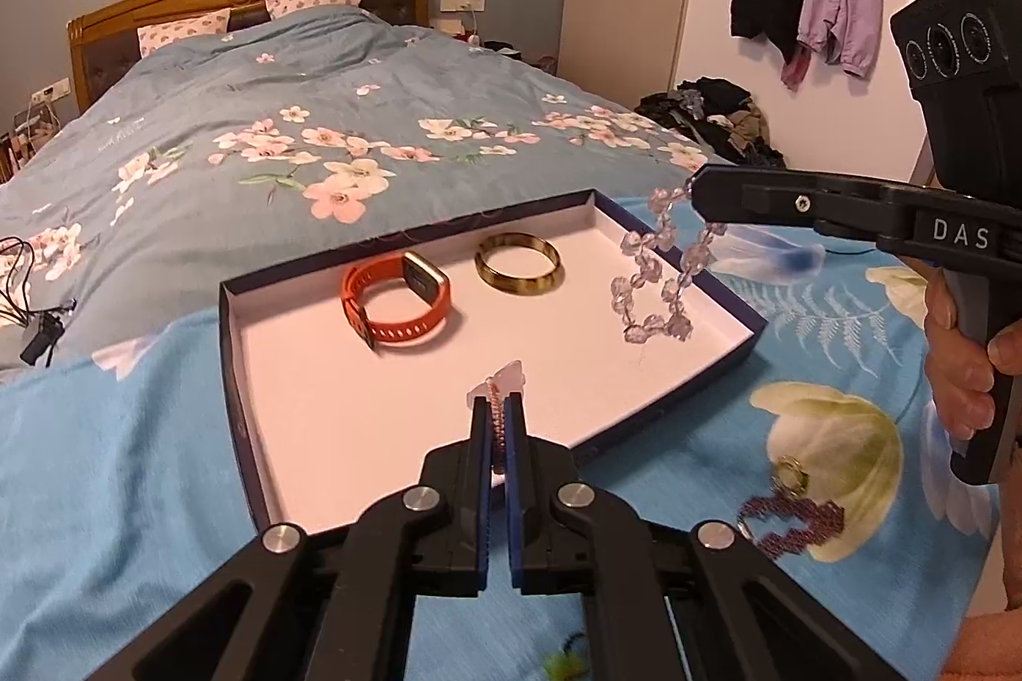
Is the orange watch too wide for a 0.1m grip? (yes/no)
No
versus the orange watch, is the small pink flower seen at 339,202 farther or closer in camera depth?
Farther
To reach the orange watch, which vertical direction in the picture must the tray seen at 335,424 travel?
Up
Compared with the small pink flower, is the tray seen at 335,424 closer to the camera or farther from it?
Closer
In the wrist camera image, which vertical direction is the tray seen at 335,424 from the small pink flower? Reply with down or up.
Down
